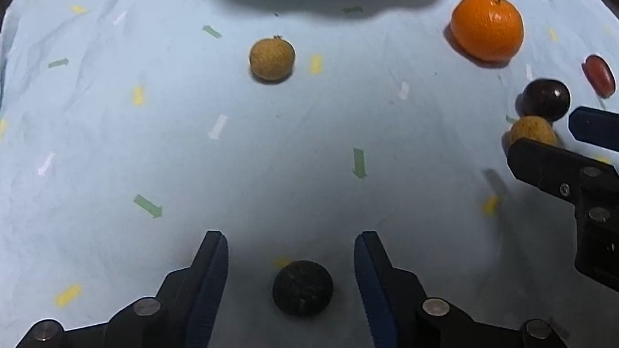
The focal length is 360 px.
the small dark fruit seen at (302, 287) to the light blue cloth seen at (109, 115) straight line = 5 inches.
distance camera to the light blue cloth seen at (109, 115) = 7 inches.
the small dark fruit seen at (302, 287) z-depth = 5 inches.
